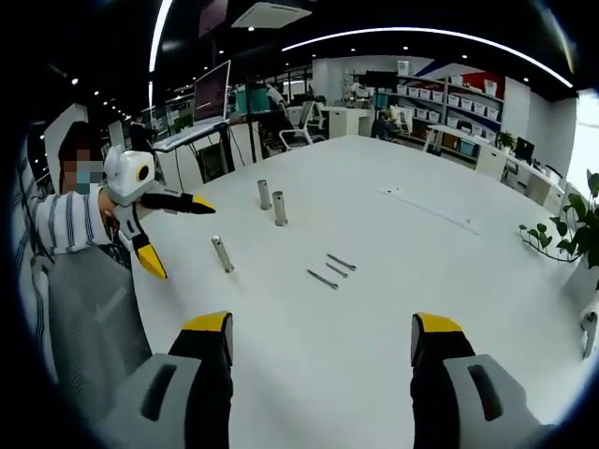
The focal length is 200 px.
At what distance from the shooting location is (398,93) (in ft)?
12.701

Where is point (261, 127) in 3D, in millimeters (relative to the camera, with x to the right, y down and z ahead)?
(-595, -1188, 2073)

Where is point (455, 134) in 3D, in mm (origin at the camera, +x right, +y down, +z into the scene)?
(2031, -1341, 2042)

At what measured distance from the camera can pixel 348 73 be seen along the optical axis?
4.349 meters

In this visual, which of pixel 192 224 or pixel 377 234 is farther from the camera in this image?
pixel 192 224

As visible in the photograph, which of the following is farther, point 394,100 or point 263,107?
point 394,100

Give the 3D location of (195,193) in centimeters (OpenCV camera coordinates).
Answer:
(-35.5, -10.7, 52.2)

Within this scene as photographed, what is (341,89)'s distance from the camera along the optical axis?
471.3cm

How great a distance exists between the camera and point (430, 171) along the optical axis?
0.611 meters

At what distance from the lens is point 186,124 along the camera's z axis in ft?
7.426

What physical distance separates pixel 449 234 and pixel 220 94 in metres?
0.820

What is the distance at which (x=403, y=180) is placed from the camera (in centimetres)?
54.1

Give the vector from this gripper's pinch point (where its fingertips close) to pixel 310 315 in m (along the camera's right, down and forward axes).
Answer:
(-0.006, 0.045, 0.103)

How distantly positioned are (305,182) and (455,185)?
49.4 cm

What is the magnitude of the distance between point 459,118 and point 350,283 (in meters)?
5.166

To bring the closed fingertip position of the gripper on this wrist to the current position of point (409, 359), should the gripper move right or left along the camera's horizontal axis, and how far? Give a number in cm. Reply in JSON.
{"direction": "right", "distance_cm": 10.7}

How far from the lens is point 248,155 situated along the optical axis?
2.023 m

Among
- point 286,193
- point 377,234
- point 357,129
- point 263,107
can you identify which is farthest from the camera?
point 357,129

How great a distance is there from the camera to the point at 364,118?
11.081 feet

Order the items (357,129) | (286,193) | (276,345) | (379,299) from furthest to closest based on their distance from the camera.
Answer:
(357,129), (286,193), (379,299), (276,345)

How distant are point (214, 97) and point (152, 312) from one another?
736mm

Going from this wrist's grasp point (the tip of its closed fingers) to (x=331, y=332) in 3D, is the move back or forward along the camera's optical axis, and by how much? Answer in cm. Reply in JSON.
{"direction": "forward", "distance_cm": 8.4}

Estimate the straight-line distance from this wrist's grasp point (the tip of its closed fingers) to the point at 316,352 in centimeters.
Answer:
9.9

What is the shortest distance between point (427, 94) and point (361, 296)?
209.75 inches

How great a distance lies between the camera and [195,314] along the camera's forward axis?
220mm

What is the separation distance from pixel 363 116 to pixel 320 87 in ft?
9.077

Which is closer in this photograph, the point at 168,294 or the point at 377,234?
the point at 168,294
